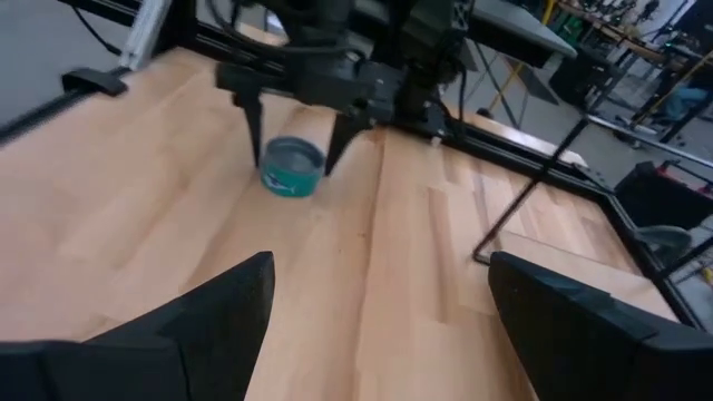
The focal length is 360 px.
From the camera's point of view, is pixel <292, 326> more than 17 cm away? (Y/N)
Y
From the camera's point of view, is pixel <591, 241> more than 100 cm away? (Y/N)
N
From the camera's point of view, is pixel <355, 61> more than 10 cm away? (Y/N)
Y
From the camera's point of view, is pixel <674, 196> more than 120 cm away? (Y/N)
Y
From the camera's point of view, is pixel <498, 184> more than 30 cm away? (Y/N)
Y
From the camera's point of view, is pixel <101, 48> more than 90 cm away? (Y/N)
N
